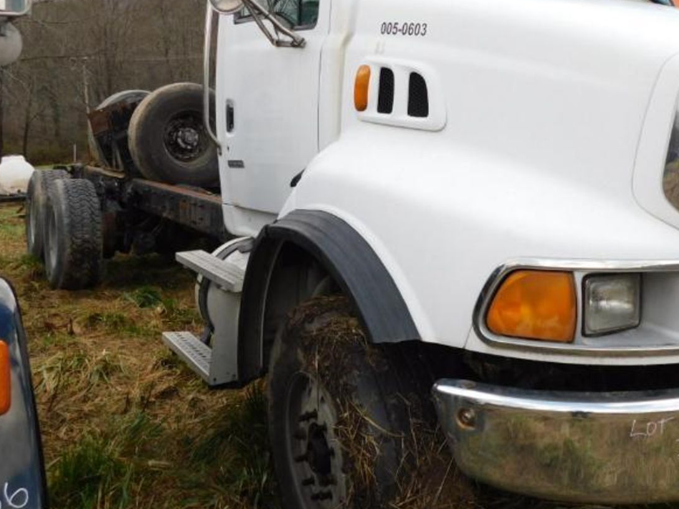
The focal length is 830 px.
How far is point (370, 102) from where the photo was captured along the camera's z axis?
9.25 ft

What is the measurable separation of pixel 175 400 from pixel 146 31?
26.2m

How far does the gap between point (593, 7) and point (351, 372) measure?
1.29 m

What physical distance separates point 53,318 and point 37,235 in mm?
1799

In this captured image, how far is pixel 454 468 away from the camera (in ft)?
7.34

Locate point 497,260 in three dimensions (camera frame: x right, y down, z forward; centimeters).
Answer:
(39, 2, 201)

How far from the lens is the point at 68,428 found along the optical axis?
403 centimetres

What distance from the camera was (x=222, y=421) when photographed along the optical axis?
391cm

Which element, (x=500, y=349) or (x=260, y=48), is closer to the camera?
(x=500, y=349)

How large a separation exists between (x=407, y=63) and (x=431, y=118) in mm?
256

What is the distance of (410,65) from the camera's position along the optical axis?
262 centimetres

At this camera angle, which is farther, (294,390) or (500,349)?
(294,390)

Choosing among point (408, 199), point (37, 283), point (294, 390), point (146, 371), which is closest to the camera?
point (408, 199)

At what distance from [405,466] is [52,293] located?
5560 millimetres

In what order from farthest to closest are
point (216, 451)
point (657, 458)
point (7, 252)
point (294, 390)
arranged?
point (7, 252) → point (216, 451) → point (294, 390) → point (657, 458)

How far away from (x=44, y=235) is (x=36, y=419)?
5669 millimetres

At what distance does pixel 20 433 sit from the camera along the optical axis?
2.03 metres

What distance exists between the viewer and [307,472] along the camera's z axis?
9.02 ft

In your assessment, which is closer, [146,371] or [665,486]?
[665,486]

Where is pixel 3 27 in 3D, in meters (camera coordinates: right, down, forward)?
(-1.35, -0.92, 3.46)

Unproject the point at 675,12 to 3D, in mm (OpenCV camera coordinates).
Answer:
(1082, -779, 2549)

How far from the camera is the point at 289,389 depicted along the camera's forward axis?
274cm

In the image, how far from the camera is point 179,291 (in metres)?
7.08
